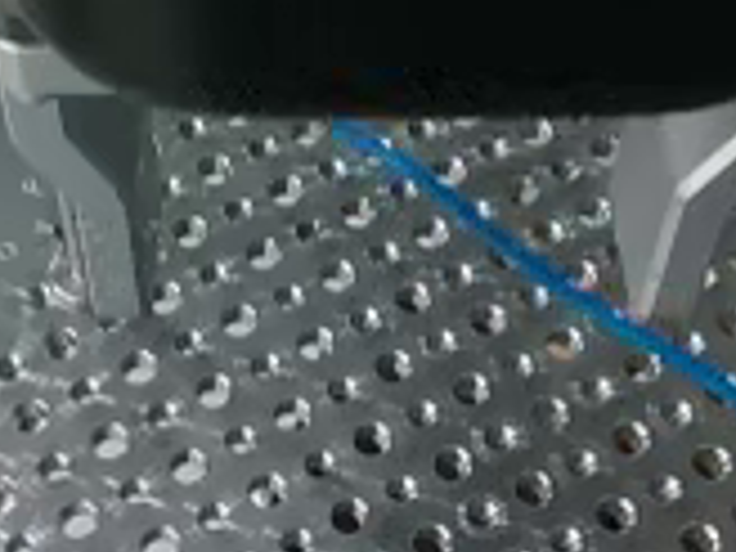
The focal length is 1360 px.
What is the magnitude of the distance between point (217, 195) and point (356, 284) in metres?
0.045

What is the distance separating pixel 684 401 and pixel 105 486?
0.470 ft

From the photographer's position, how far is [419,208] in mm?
362

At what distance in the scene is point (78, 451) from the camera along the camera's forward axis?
0.325 metres

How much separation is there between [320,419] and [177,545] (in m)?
0.046

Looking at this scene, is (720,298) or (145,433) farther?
(720,298)

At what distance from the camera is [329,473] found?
1.076 ft

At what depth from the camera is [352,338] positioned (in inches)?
13.52

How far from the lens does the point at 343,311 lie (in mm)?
346

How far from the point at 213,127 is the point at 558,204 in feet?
0.313

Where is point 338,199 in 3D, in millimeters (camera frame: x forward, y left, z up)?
(361, 8, 20)

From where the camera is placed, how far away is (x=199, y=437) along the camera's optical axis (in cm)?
32.9

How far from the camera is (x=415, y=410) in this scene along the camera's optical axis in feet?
1.114

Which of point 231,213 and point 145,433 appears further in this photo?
point 231,213

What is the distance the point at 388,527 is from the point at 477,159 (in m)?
0.105

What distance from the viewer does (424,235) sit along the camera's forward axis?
14.25 inches

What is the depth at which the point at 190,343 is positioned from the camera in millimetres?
342

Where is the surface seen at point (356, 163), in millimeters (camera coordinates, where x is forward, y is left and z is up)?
(367, 3, 30)

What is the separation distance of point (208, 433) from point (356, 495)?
0.039 metres

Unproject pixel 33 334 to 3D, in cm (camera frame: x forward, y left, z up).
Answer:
(33.7, 8.3, -1.5)
